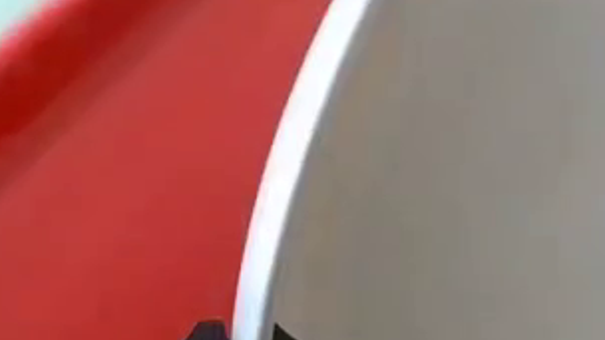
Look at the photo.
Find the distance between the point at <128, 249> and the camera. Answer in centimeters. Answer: 21.8 cm
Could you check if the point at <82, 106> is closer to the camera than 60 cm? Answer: yes
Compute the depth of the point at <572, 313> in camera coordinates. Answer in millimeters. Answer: 137 mm
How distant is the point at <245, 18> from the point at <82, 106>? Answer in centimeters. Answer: 8.5 cm
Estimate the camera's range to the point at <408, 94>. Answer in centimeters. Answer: 11.4 cm
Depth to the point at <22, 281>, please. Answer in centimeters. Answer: 19.9 cm
